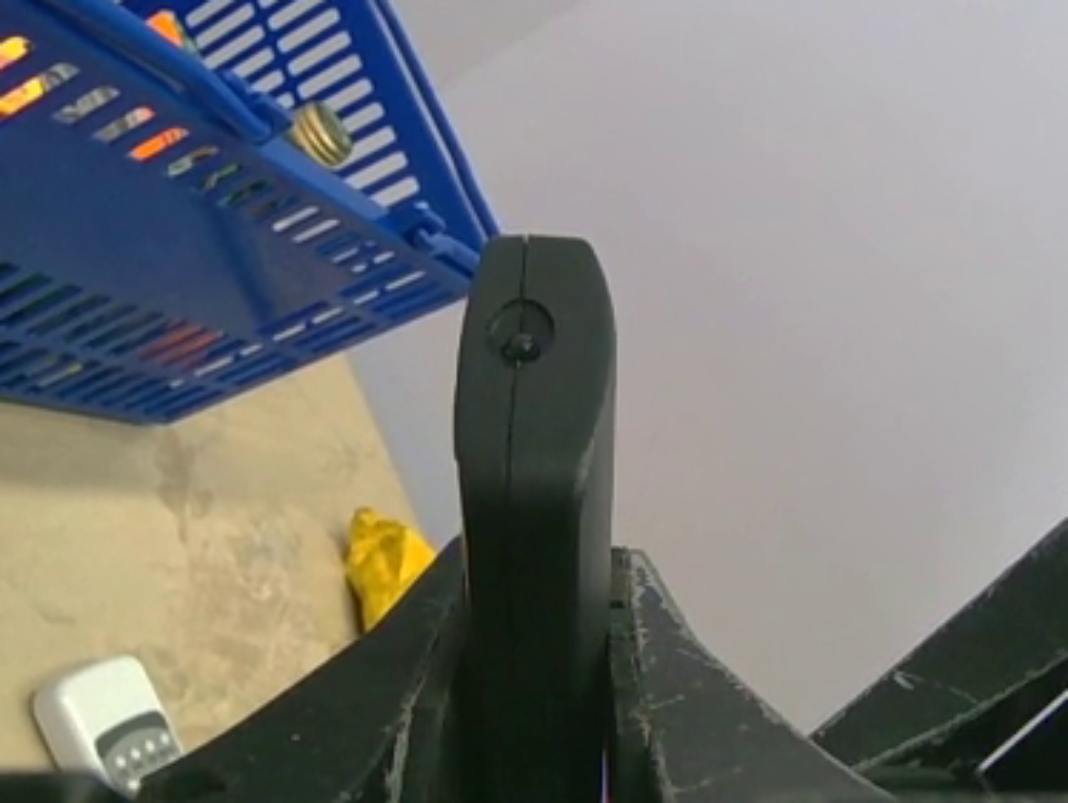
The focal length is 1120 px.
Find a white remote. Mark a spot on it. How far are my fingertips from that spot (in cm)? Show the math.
Where the fingertips would meet: pixel (550, 573), depth ~ 14.8 cm
White remote: pixel (101, 715), depth ~ 42.5 cm
Forward = object depth - fingertip depth = 42.5 - 14.8 = 27.7 cm
Right of the fingertips ~ -18.8 cm
Down from the fingertips ~ 10.1 cm
Distance = sqrt(forward**2 + right**2 + down**2) = sqrt(27.7**2 + (-18.8)**2 + 10.1**2) = 35.0 cm
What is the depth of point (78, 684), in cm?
42.3
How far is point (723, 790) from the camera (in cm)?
7.4
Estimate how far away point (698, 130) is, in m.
0.894
